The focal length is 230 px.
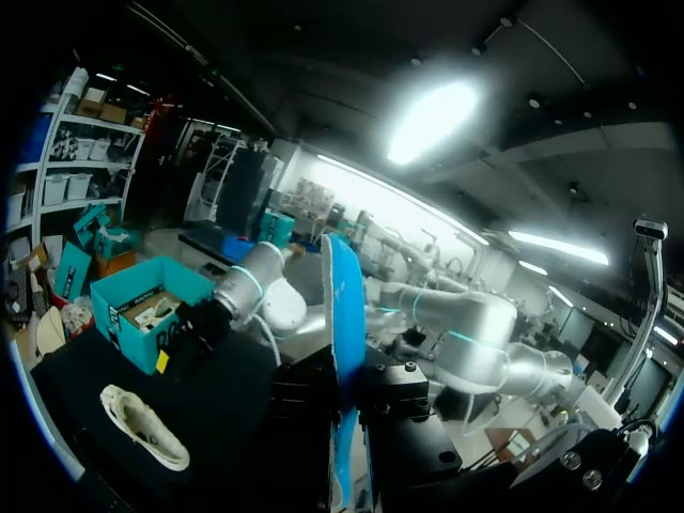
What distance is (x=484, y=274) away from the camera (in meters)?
5.287

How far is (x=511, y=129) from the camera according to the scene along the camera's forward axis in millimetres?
1848

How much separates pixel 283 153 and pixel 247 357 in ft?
19.404

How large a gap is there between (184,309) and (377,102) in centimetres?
369.2

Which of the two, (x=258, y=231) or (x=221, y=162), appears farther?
(x=221, y=162)

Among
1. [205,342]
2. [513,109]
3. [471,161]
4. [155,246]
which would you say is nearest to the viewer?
[205,342]

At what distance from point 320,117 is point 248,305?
5.167 m

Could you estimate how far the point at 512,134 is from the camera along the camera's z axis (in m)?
1.898

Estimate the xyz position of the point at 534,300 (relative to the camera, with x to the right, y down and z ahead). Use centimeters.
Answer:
(512.2, 102.3, 458.1)

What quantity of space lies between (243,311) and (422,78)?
2853mm

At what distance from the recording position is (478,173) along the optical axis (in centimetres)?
361.3

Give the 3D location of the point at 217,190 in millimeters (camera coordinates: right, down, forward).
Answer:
(-2498, -1390, 3628)

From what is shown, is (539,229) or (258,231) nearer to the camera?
(258,231)

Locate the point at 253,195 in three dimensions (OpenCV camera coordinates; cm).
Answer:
(-77.6, -56.3, 167.9)

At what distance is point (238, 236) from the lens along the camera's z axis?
5.277 feet

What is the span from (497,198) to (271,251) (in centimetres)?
517.5

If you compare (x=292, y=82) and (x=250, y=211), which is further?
(x=292, y=82)

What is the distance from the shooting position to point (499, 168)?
115.83 inches

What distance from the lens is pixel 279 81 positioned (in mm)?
3147

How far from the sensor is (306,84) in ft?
9.884

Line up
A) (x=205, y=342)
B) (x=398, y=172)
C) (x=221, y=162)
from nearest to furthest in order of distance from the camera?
(x=205, y=342) → (x=221, y=162) → (x=398, y=172)

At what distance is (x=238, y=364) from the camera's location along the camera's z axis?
63.4 cm

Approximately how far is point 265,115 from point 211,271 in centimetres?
419.0
